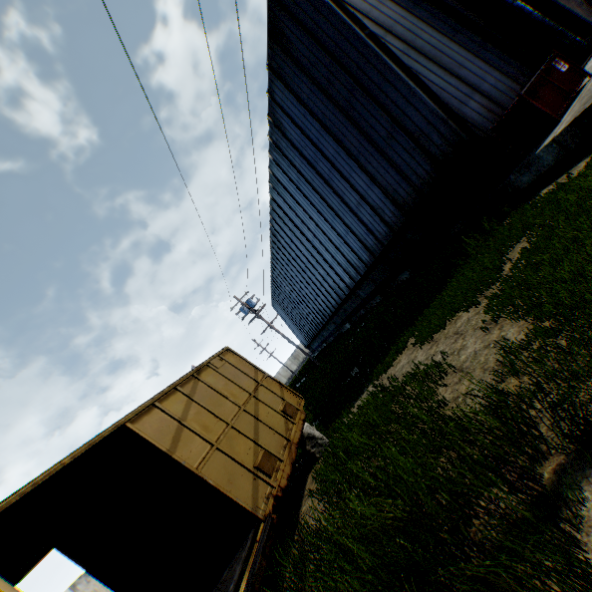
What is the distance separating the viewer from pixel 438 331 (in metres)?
7.20

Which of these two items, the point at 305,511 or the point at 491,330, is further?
the point at 305,511

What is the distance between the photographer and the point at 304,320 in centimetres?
4216

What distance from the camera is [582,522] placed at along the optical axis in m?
2.09

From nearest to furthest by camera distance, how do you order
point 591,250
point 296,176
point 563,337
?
point 563,337
point 591,250
point 296,176

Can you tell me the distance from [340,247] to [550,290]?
16.6 meters

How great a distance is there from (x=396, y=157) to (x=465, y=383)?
9787 mm

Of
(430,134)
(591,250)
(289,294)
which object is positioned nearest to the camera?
(591,250)

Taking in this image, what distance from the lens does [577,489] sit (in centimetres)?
227

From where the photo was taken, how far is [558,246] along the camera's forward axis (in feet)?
15.0

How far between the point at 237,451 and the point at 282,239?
23344 mm

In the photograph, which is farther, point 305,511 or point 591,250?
point 305,511

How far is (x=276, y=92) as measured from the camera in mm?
15807

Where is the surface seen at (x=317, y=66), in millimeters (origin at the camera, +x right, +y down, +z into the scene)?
(826, -8821, 12506)

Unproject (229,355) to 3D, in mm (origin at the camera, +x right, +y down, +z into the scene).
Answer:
(-2188, 1976, 10532)

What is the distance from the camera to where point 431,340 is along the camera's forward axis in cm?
744

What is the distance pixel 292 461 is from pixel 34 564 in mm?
5126

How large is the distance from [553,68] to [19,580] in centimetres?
1640

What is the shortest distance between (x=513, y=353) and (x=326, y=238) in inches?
701

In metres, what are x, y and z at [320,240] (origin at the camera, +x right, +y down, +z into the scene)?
(1.69, -3.80, 22.25)

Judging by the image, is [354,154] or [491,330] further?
[354,154]

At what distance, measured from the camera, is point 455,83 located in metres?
10.3

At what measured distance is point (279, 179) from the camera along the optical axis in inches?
854
